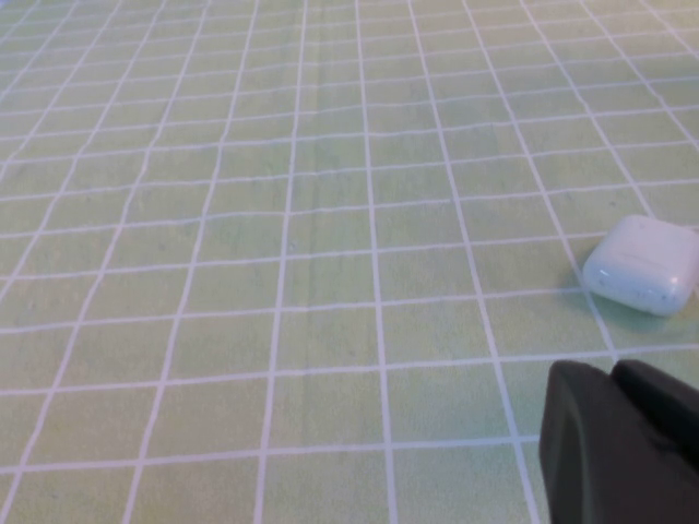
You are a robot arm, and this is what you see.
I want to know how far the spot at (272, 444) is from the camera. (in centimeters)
26.1 cm.
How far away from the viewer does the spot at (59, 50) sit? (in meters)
0.593 m.
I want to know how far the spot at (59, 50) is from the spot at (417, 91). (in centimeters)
33.6 cm.
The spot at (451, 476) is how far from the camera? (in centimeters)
24.4 cm.
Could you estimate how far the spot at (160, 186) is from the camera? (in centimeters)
41.1 cm.
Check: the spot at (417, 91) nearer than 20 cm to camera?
No.
